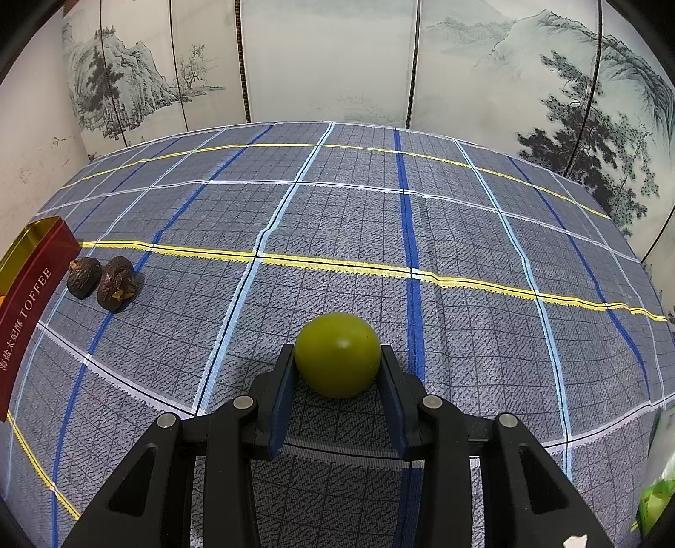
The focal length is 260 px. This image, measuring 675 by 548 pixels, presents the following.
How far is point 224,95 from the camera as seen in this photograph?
682 millimetres

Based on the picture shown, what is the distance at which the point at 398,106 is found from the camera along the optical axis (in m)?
0.613

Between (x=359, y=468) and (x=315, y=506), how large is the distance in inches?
1.04

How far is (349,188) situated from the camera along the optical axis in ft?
0.772

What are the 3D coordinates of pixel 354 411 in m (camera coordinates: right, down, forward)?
(0.008, 0.062, 0.107)

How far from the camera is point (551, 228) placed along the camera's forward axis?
215 mm

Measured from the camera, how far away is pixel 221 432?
0.058 m

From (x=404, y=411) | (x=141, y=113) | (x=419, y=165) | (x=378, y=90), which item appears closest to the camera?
(x=404, y=411)

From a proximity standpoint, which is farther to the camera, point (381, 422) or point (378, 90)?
point (378, 90)

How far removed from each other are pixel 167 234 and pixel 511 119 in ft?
2.557

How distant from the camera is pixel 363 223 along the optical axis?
0.650ft

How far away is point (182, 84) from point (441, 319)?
125.3cm

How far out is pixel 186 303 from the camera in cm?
14.6

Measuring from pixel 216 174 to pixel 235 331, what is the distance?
214mm

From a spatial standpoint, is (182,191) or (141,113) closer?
(182,191)

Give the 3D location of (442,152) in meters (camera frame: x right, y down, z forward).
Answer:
(0.148, -0.174, 0.321)

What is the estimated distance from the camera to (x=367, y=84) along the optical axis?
0.581 metres

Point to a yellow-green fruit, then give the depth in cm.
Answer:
(338, 355), 9.3 cm
